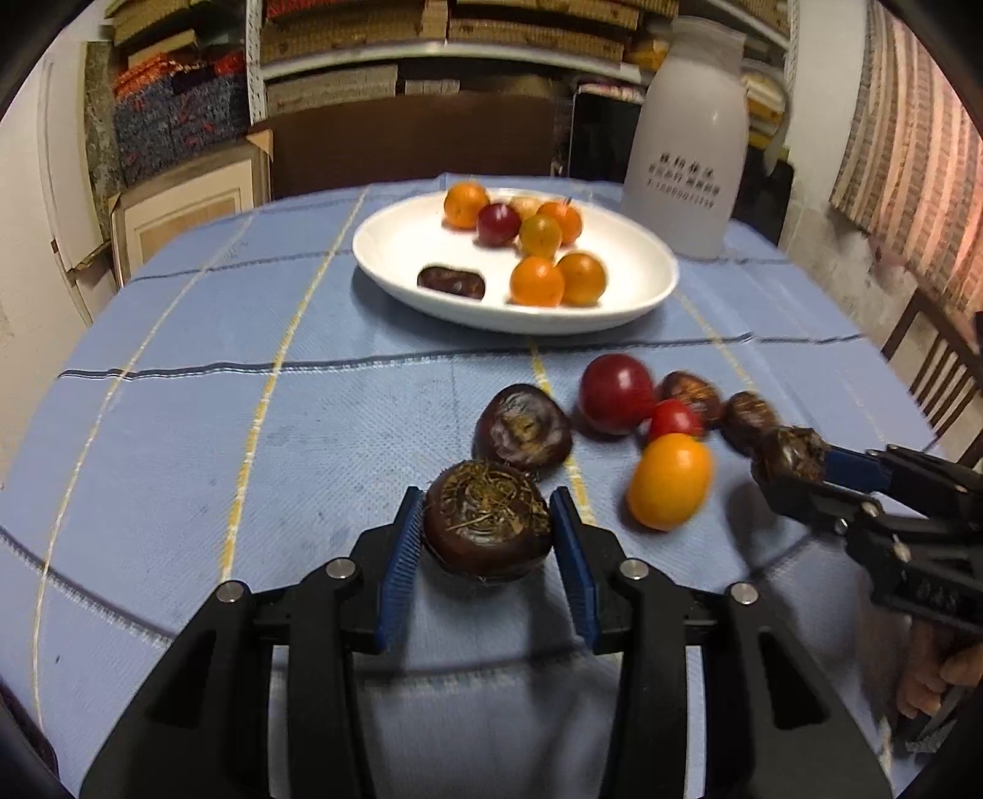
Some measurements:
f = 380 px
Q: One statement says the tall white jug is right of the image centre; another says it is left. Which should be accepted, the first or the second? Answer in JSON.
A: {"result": "the first"}
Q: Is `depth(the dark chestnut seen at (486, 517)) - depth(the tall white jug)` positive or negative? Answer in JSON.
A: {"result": "negative"}
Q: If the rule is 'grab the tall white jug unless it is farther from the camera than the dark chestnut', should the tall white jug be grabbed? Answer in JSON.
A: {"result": "no"}
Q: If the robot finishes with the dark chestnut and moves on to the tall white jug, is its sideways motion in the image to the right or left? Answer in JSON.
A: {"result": "right"}
